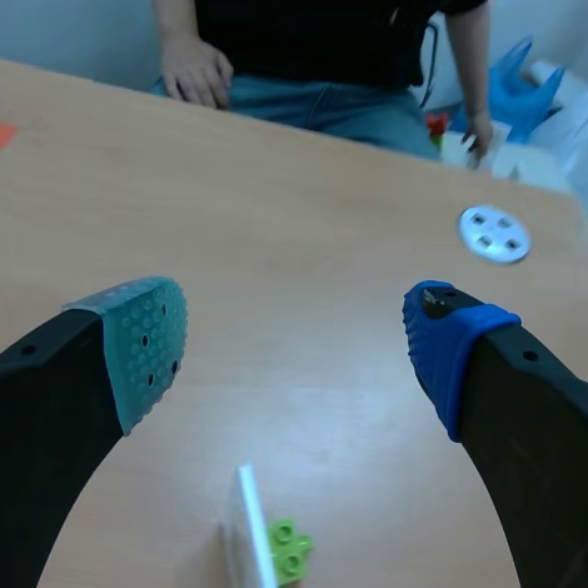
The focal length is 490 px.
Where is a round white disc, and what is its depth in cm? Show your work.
Location: (496, 233)
Edges: (459, 220), (528, 249)
Size in the image = sqrt((528 - 459)^2 + (249 - 220)^2) = 75 px
Real size ≈ 7.9 cm
Depth = focal length * real size / size in the image = 490 * 7.9 / 75 = 51.6 cm
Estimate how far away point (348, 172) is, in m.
0.524
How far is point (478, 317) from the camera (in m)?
0.100
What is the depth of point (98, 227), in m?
0.402
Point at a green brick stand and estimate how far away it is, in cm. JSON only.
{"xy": [287, 548], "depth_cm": 27.6}
